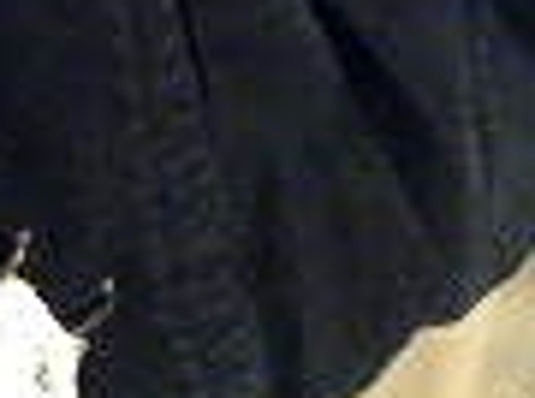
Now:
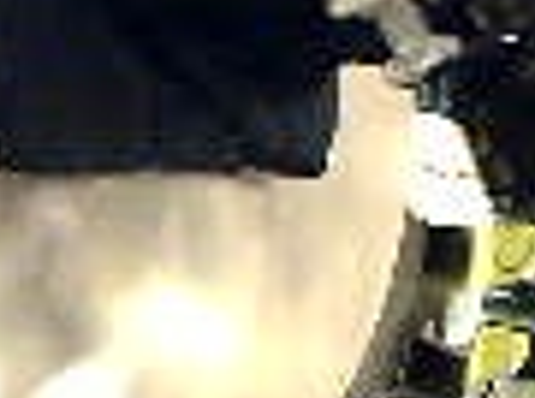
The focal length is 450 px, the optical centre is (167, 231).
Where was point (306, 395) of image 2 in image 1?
out of view
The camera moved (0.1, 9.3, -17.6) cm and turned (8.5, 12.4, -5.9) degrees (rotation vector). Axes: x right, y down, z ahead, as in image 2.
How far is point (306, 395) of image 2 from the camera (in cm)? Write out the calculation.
Same point in image 1: out of view, so can't triangulate
Estimated depth ≈ 45.1 cm
